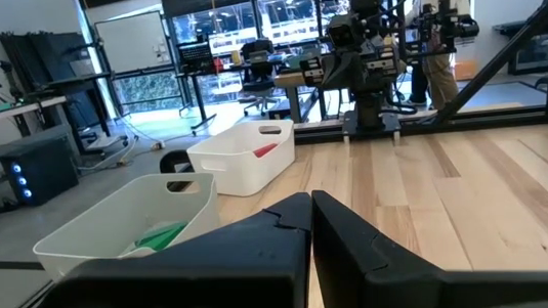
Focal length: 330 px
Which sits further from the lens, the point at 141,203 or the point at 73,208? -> the point at 73,208
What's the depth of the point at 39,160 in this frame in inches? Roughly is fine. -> roughly 113 inches
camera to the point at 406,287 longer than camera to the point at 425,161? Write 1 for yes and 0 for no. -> 0
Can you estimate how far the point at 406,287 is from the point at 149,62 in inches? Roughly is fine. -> roughly 199 inches
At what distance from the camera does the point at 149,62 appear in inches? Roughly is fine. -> roughly 181 inches
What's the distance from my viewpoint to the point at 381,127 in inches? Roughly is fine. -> roughly 29 inches
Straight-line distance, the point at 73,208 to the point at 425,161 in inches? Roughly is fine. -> roughly 113 inches
